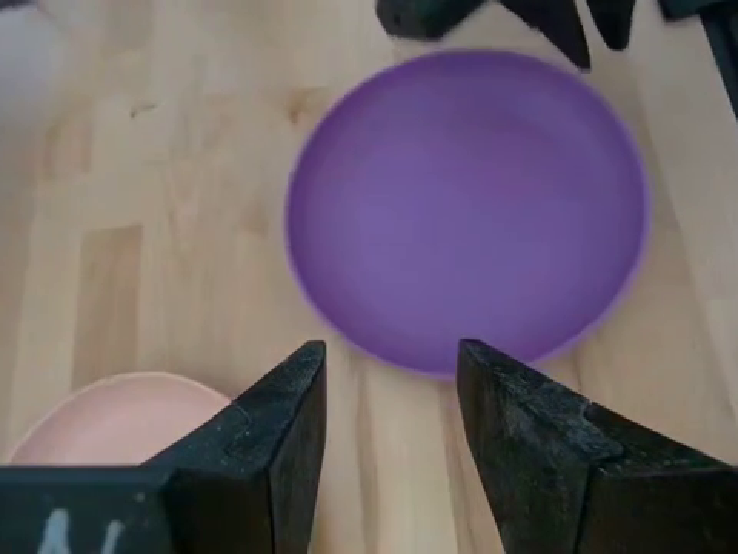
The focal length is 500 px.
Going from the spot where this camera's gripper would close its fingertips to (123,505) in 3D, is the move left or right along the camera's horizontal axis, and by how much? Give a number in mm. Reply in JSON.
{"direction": "left", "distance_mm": 23}

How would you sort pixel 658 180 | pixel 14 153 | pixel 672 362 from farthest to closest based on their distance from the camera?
pixel 14 153, pixel 658 180, pixel 672 362

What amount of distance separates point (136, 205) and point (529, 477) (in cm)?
33.9

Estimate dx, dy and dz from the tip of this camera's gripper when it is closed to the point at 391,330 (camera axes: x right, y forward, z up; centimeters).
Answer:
(0.6, 16.0, -0.8)

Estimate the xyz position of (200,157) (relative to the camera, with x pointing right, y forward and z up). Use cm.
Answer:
(-11.9, 34.6, 8.4)

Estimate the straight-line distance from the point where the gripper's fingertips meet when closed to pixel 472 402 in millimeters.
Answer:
20

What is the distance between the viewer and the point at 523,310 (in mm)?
269

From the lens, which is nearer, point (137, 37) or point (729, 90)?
point (729, 90)

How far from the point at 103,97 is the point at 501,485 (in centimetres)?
41.4

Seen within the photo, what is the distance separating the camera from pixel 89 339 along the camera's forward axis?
320mm

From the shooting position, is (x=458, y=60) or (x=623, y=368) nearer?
(x=623, y=368)

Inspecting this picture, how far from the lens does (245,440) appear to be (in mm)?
63

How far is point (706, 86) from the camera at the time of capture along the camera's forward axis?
294 mm

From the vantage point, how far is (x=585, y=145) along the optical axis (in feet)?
0.94

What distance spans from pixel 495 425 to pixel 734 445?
0.22 meters

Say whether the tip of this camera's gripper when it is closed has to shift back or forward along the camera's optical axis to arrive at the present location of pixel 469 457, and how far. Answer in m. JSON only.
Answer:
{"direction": "forward", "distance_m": 0.148}

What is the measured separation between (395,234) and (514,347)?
9.3 cm

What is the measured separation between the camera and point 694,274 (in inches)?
10.43

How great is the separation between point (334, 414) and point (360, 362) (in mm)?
32

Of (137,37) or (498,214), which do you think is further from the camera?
(137,37)

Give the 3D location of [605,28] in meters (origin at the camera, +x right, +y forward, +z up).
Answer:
(0.123, 0.264, 0.130)

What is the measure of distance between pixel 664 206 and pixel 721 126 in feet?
0.19

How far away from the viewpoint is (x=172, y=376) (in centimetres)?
28.1

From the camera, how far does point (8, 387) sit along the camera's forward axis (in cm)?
32.1

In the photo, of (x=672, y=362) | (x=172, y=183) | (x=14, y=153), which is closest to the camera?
(x=672, y=362)

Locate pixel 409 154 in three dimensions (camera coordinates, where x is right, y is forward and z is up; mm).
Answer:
(25, 310, 75)

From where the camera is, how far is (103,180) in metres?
0.36
